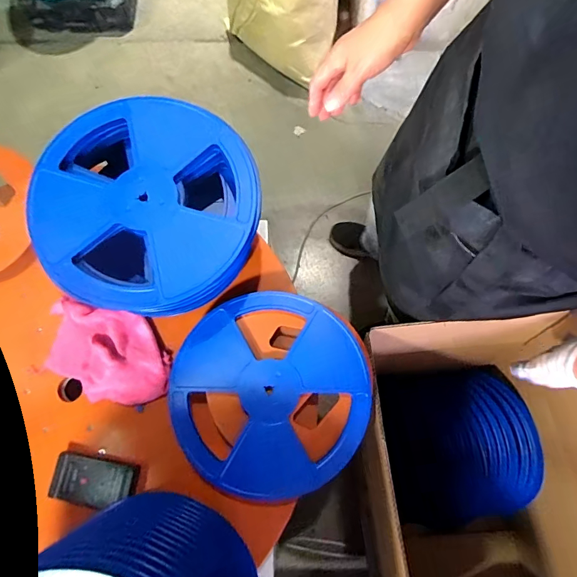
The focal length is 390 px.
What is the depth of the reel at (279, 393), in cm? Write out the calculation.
Edges: (270, 291), (270, 502)
Actual size across the line of sight: about 35.2 cm
Apparent size = 502 - 291 = 211 px
Distance = focal length * actual size / apparent size = 390 * 35.2 / 211 = 65.1 cm
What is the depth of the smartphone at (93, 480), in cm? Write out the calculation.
Edges: (54, 470), (135, 491)
Actual size across the line of sight: about 14.0 cm
Apparent size = sqrt((135 - 54)^2 + (491 - 470)^2) = 84 px
Distance = focal length * actual size / apparent size = 390 * 14.0 / 84 = 65.0 cm
